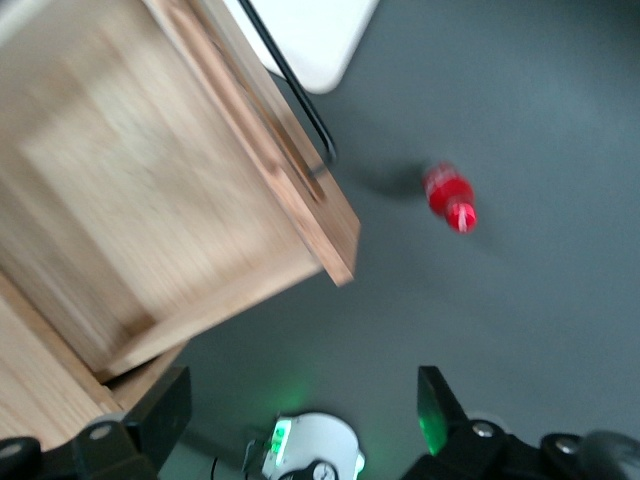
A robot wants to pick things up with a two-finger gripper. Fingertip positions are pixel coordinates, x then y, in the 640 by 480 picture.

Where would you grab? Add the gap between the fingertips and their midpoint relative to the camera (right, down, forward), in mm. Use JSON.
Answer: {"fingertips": [[434, 235], [469, 175]], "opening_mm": 71, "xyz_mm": [131, -36, 399]}

